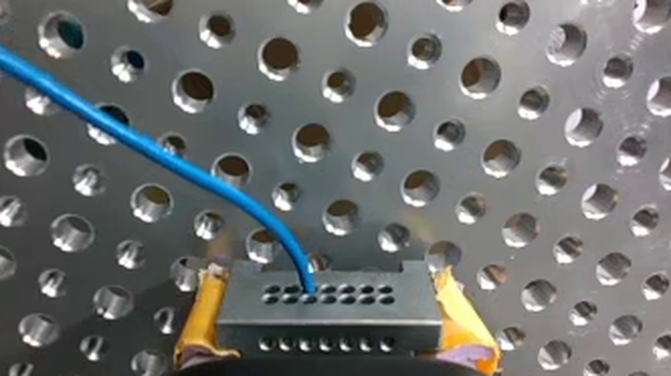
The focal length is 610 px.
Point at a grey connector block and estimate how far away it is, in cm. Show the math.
Position in the image: (370, 316)
Opposite edges: (221, 308), (437, 308)
Size in the image = 437 − 221 = 216 px
Physical size ≈ 4.0 cm
Depth = focal length × physical size / size in the image = 610 × 4.0 / 216 = 11.3 cm
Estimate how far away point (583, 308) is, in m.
0.165
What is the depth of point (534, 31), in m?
0.134
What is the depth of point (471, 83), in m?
0.146
